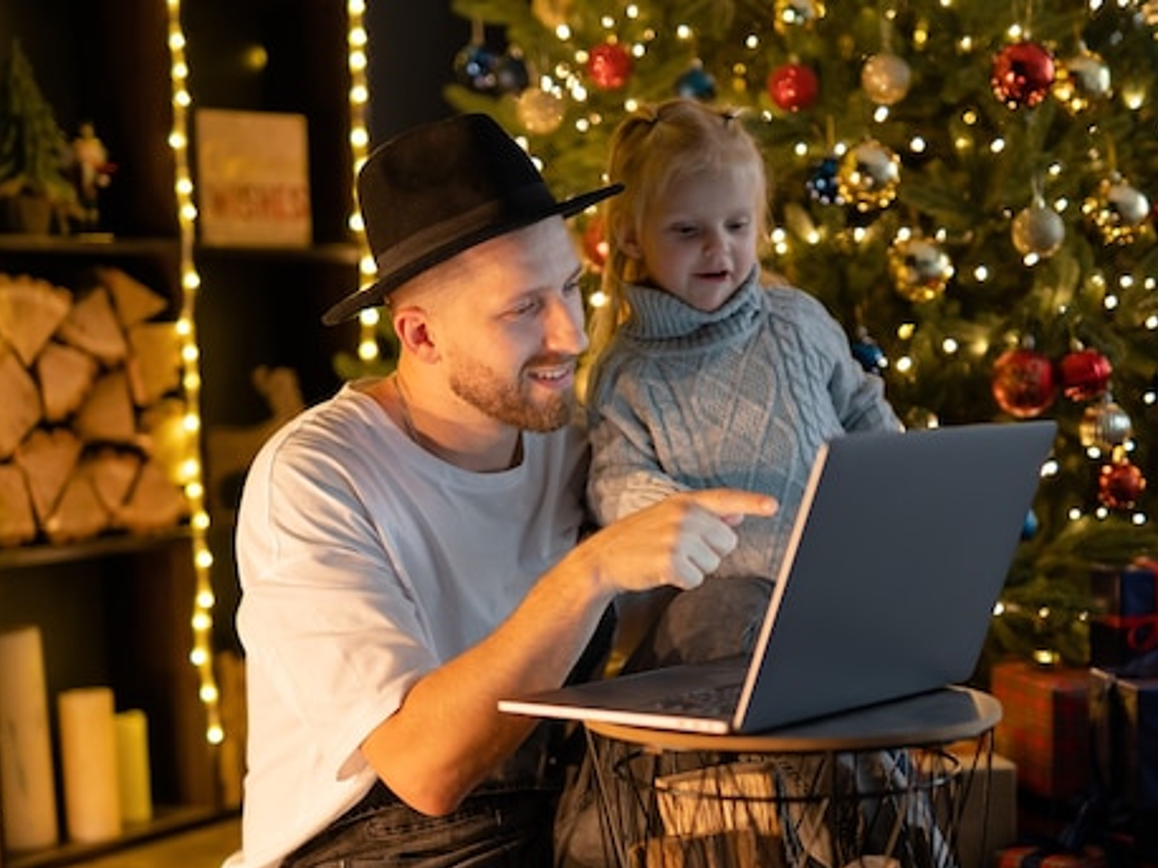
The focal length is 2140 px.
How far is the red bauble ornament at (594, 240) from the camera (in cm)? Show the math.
Endpoints: (592, 213), (597, 267)
Actual size ~ 9.2 cm
Apparent size = sqrt((597 - 592)**2 + (267 - 213)**2) = 54 px
Distance from the camera = focal length * actual size / apparent size = 2140 * 9.2 / 54 = 364.6 cm
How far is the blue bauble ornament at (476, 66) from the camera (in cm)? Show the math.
Endpoints: (477, 45), (477, 92)
Actual size ~ 9.2 cm
Apparent size = 92 - 45 = 47 px
Distance from the camera = focal length * actual size / apparent size = 2140 * 9.2 / 47 = 418.9 cm
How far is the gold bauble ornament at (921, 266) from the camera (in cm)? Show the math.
Endpoints: (888, 270), (954, 270)
Actual size ~ 11.0 cm
Apparent size = 954 - 888 = 66 px
Distance from the camera = focal length * actual size / apparent size = 2140 * 11.0 / 66 = 356.7 cm
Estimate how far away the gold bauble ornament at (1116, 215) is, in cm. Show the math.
Endpoints: (1097, 185), (1142, 233)
Actual size ~ 11.1 cm
Apparent size = sqrt((1142 - 1097)**2 + (233 - 185)**2) = 66 px
Distance from the camera = focal length * actual size / apparent size = 2140 * 11.1 / 66 = 359.9 cm
